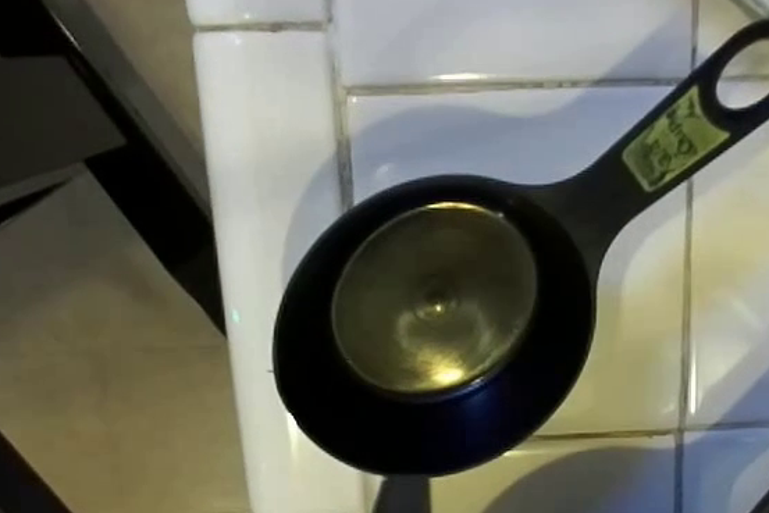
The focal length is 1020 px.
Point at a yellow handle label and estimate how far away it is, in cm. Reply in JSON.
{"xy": [680, 139], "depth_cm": 26.6}
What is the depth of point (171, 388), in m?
1.276
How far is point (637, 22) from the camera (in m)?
0.290
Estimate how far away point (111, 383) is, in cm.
126.5
